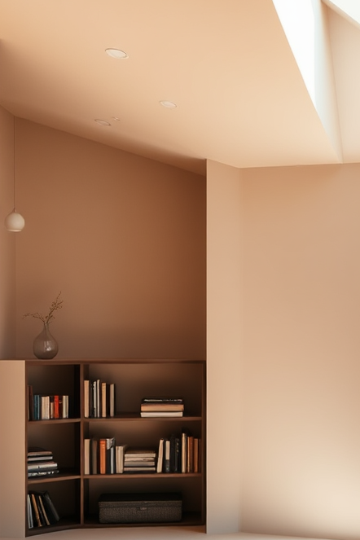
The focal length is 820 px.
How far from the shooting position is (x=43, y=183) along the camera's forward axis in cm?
657

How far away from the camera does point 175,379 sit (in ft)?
20.7

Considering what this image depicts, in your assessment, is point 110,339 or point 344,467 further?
point 110,339

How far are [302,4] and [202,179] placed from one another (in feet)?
7.67

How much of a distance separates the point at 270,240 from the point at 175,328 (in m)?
1.13

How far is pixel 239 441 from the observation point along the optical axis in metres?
5.69

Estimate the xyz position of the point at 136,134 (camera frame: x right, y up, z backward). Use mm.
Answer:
(-290, 920, -5899)

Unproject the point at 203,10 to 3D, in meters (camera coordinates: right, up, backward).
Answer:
(0.11, 1.14, -3.83)

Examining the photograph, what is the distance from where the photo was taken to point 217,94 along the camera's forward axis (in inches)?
188

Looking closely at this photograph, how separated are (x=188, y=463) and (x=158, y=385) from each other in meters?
0.70

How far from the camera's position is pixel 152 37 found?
13.8 feet

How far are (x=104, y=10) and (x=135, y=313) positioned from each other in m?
2.86

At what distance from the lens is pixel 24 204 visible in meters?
6.60

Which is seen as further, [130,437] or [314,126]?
[130,437]

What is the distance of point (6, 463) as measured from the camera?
5.49m

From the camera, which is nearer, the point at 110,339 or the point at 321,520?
the point at 321,520

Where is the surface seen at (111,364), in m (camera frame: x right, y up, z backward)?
(-0.53, -0.73, -6.34)

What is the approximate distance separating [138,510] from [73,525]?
47 cm

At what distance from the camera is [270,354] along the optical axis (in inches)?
224

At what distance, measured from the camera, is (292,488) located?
18.2 feet

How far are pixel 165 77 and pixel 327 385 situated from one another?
2.28 meters
